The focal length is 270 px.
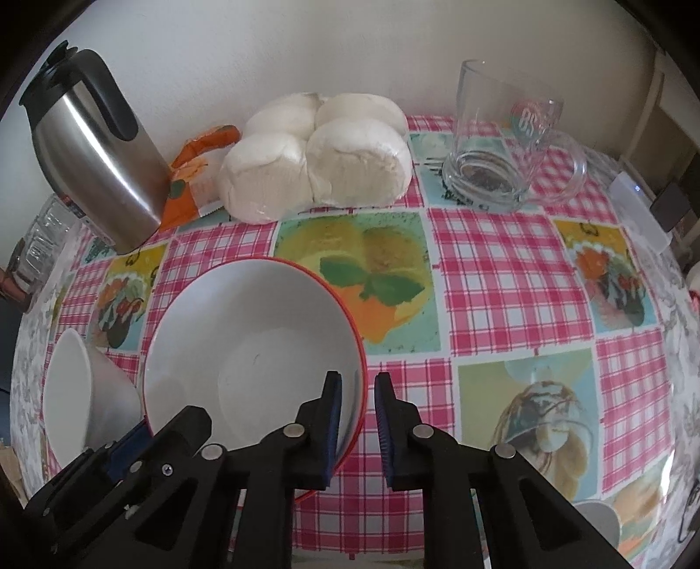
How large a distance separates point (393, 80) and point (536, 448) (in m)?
0.416

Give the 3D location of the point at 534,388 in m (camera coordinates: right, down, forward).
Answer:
(0.116, 0.052, 0.140)

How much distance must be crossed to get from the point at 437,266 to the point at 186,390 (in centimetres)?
17.8

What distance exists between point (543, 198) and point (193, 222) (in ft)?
1.167

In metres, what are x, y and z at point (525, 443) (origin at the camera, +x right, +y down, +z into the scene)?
(0.107, 0.084, 0.128)

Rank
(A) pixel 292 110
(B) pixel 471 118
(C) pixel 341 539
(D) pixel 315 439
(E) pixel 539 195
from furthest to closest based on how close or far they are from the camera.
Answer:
(E) pixel 539 195 → (A) pixel 292 110 → (B) pixel 471 118 → (C) pixel 341 539 → (D) pixel 315 439

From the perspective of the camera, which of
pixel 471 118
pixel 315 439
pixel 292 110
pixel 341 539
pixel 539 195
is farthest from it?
pixel 539 195

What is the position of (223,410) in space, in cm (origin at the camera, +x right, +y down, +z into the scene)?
(-7.9, 6.2, 14.0)

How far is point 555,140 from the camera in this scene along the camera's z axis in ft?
0.377

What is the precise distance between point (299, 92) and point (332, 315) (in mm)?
337

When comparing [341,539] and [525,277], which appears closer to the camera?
[341,539]

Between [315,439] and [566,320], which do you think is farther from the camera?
[566,320]

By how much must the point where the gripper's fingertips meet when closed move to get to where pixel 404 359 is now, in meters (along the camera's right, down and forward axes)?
(0.029, -0.006, 0.029)

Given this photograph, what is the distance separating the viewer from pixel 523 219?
0.194m

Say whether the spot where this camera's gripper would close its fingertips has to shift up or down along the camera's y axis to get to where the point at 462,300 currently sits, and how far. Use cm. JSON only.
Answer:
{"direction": "up", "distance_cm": 4.2}

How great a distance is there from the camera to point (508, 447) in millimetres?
67

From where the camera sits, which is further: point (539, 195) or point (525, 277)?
point (539, 195)

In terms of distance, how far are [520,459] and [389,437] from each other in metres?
0.044

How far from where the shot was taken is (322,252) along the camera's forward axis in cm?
19.2

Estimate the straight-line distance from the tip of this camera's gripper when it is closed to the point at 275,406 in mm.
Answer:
54

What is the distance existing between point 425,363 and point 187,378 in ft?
0.461

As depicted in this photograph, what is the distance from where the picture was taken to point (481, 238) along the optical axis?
18.7 cm

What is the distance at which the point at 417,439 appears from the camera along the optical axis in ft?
0.247

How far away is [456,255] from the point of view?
18.2cm

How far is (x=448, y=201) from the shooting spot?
20.8 cm

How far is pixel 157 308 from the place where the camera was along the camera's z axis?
7.60 inches

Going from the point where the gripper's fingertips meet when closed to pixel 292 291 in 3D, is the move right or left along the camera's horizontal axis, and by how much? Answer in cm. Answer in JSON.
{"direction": "left", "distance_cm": 3.1}
